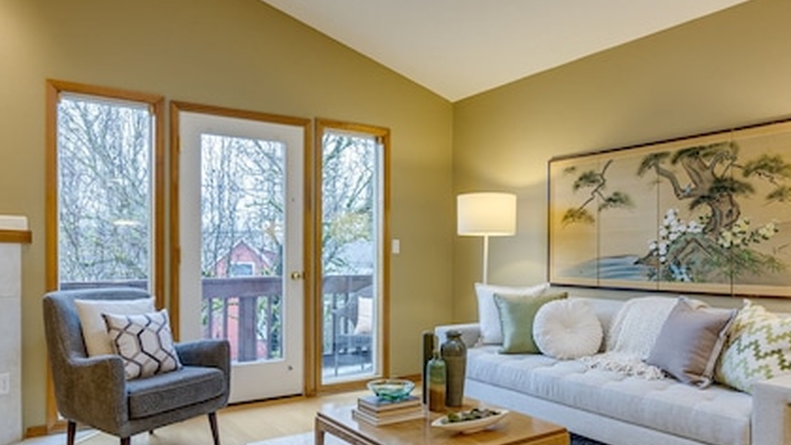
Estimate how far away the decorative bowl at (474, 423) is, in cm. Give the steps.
Opposite edges: (431, 426), (508, 413)
True size ≈ 31.0 cm
Apparent size = √((508 - 431)² + (426 - 413)²) = 78 px
Focal length ≈ 560 px
Distance from the camera = focal length · true size / apparent size = 560 · 31.0 / 78 = 222.6 cm
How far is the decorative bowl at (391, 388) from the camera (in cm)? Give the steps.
Opposite edges: (368, 388), (414, 388)
True size ≈ 19.8 cm
Apparent size = 414 - 368 = 46 px
Distance from the camera = focal length · true size / apparent size = 560 · 19.8 / 46 = 241.0 cm
